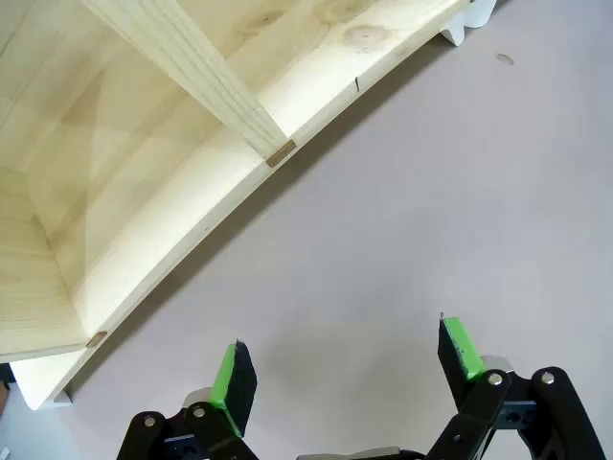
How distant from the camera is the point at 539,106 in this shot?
0.841 feet

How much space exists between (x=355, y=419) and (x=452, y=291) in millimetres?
116

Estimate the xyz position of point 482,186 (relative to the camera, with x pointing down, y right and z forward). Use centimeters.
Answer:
(-4.0, 14.5, 24.7)

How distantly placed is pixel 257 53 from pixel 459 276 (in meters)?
0.213

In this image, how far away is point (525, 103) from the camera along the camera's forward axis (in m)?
0.257

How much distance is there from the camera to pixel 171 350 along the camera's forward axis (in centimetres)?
24.1

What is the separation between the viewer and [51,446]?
230mm

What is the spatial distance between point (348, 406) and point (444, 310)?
98mm

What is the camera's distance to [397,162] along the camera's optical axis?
0.832ft

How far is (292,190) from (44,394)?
0.825ft

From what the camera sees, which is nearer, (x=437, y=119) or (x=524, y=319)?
(x=524, y=319)

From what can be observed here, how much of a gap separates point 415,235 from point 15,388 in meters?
0.399

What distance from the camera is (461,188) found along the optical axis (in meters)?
0.248

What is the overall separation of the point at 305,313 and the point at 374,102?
175mm

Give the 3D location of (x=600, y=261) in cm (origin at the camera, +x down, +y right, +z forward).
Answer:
(2.1, 27.2, 22.8)

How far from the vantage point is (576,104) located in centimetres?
25.5

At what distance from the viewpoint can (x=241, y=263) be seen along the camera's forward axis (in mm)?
248

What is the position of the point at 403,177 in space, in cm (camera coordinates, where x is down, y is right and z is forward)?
(-4.5, 7.9, 25.2)

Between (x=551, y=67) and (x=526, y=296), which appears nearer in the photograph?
(x=526, y=296)

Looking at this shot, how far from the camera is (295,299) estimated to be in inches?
9.50
